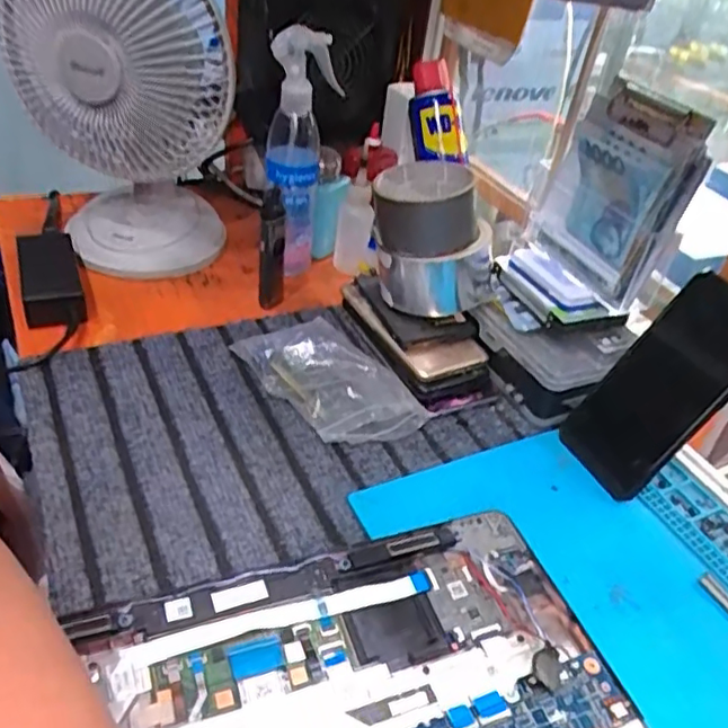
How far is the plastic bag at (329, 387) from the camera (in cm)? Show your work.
Opposite edges: (229, 348), (431, 416)
Physical span ≈ 16.3 cm
Apparent span = √((431 − 229)² + (416 − 348)²) = 213 px
Focal length ≈ 680 px
Depth = focal length × physical span / apparent span = 680 × 16.3 / 213 = 52.0 cm
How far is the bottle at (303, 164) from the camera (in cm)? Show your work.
Opposite edges: (309, 28), (295, 276)
Physical span ≈ 22.9 cm
Apparent span = √((309 − 295)² + (276 − 28)²) = 248 px
Depth = focal length × physical span / apparent span = 680 × 22.9 / 248 = 62.8 cm
